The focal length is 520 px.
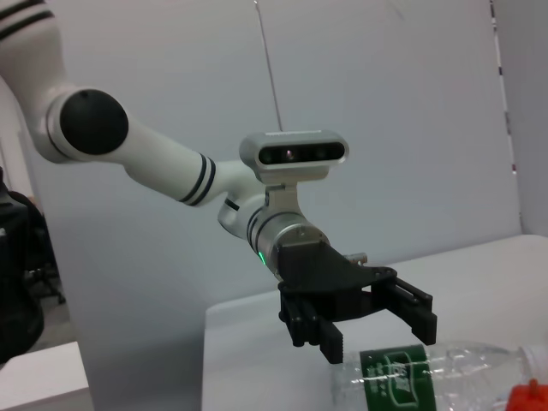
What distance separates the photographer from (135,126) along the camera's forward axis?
0.497 m

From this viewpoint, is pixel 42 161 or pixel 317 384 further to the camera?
pixel 42 161

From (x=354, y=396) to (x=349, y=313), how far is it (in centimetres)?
6.7

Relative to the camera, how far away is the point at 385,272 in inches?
16.85

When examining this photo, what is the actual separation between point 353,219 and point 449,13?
38.3cm

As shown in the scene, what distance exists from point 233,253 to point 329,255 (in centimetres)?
45.8

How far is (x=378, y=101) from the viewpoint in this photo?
884 mm

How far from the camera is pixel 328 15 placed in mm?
856

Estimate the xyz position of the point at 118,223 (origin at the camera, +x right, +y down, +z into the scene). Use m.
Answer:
(-0.265, 0.027, 0.855)

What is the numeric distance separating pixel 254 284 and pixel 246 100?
31.4 centimetres

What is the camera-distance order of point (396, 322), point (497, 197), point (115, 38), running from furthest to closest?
point (497, 197), point (115, 38), point (396, 322)

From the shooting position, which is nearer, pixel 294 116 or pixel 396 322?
pixel 396 322

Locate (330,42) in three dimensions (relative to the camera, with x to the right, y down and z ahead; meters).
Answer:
(0.083, -0.272, 0.861)

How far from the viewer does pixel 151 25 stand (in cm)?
82.3

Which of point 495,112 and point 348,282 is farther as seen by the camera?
point 495,112

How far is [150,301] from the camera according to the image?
2.880 ft

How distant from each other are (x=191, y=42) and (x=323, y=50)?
21.5cm

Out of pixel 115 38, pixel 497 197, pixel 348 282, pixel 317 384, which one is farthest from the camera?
pixel 497 197

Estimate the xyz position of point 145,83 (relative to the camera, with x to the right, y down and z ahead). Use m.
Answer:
(-0.215, -0.197, 0.834)

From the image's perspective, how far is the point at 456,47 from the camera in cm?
89.0

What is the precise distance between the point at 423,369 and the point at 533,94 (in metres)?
0.616

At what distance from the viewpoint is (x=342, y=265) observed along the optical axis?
0.433 meters

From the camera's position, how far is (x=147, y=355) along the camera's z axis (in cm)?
88.7
